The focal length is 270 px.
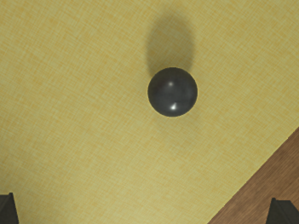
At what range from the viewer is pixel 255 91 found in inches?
17.46

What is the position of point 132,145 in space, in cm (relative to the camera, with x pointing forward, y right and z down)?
(46.9, -3.0, 5.9)

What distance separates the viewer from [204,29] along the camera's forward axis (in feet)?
1.302

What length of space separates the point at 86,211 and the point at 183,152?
0.221 m

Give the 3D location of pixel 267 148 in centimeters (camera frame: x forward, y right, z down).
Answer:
(49.0, 21.3, 6.5)

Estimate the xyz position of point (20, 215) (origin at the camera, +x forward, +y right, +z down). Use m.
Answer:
(0.514, -0.248, 0.197)

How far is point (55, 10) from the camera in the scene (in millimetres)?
371

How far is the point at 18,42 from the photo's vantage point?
1.264 feet

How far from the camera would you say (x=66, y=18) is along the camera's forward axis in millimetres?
377

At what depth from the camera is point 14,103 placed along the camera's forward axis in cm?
42.3

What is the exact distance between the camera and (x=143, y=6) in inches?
14.86

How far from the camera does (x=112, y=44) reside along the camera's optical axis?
1.301 feet

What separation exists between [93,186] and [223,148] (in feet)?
0.812

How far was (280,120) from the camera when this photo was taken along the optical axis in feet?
1.537
